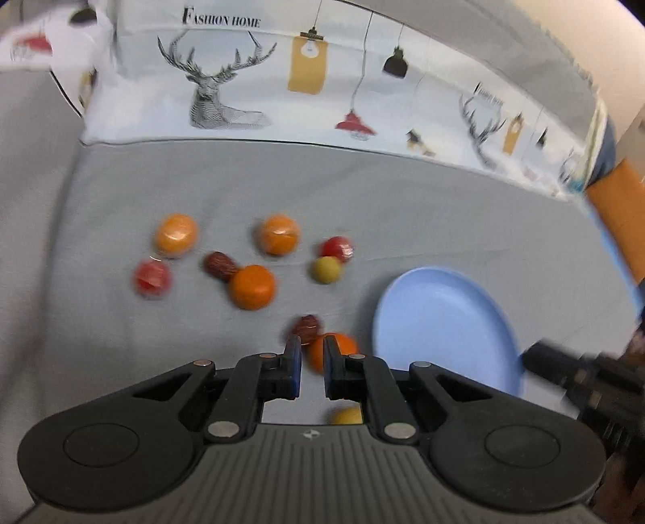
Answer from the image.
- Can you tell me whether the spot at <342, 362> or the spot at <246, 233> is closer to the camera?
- the spot at <342, 362>
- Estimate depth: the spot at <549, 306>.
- 39.6cm
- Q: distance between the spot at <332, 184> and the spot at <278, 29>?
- 29.3cm
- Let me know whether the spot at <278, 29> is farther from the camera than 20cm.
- yes
